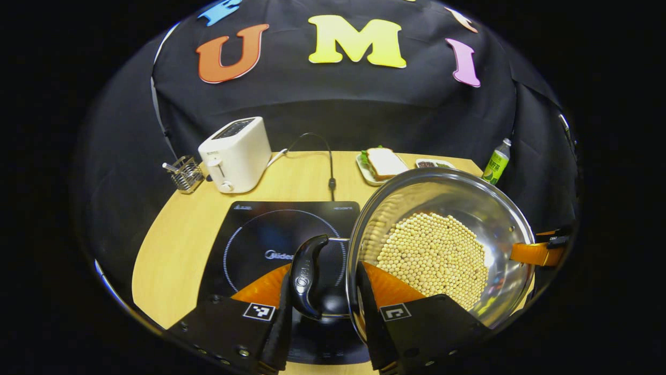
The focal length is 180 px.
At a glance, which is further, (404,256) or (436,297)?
(404,256)

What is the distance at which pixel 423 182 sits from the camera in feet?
0.631

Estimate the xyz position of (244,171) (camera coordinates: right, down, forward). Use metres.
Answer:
(-0.211, -0.044, 0.368)

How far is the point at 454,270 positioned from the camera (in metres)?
0.152

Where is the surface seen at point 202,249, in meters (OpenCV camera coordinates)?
(-0.273, 0.144, 0.259)

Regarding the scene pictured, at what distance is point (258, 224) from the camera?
10.79 inches

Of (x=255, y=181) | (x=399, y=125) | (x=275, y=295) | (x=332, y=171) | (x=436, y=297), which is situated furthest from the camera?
(x=399, y=125)

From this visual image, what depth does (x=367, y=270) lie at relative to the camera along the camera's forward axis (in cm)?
11.6

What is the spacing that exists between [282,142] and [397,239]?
559 mm

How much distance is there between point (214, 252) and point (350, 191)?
331mm

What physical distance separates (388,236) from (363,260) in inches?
2.28

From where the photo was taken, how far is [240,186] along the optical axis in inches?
15.10

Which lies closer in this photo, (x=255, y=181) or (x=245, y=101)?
(x=255, y=181)

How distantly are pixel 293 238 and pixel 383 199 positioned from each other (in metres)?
0.162

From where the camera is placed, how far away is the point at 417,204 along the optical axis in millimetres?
213

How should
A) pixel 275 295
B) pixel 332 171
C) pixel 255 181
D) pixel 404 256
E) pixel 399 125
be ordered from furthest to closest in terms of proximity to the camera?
1. pixel 399 125
2. pixel 332 171
3. pixel 255 181
4. pixel 404 256
5. pixel 275 295

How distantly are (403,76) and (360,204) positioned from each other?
1.731ft

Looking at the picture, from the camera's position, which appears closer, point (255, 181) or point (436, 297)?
point (436, 297)

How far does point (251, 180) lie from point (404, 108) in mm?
576

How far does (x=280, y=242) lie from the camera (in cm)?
24.7

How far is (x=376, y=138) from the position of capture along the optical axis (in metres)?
0.613

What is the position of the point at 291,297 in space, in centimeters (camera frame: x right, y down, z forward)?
(-2.8, 8.4, 9.2)

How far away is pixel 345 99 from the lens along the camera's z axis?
1.693ft
